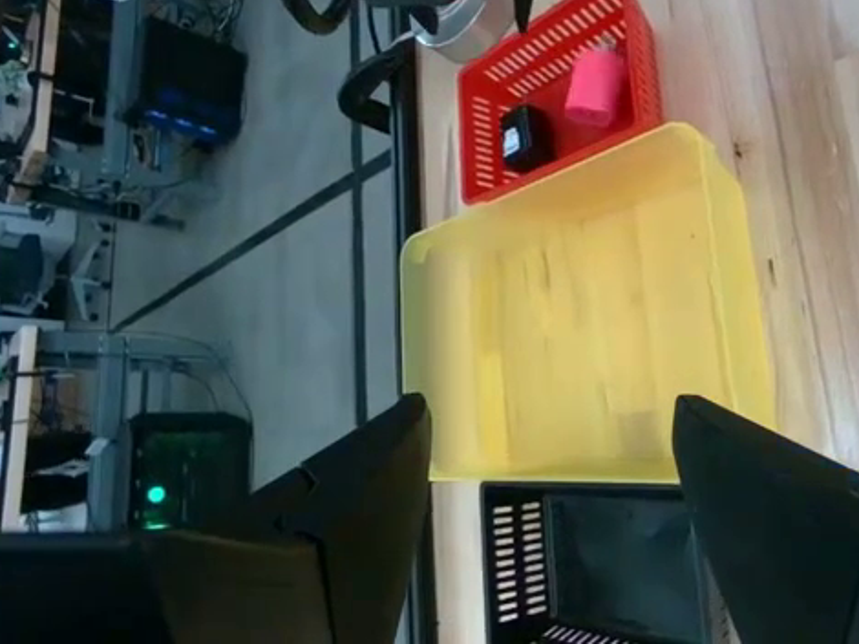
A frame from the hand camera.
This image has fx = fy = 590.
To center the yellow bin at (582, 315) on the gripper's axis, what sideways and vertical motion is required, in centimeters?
4.5 cm right / 8.5 cm down
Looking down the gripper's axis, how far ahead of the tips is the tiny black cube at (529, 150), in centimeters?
About 35.3 cm
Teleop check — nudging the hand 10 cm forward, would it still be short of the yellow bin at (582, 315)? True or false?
True
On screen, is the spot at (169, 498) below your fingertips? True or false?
True
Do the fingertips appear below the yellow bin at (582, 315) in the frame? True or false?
True
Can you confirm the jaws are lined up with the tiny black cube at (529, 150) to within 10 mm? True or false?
False
